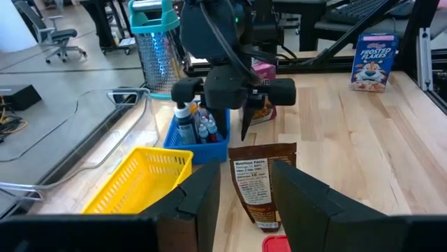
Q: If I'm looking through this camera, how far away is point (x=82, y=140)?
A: 493 millimeters.
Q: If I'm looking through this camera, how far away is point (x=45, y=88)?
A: 2983 millimeters.
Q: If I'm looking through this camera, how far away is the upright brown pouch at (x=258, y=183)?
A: 276 millimeters.
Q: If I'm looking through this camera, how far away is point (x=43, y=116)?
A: 2366 millimeters.
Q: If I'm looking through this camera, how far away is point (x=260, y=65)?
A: 434 millimeters.
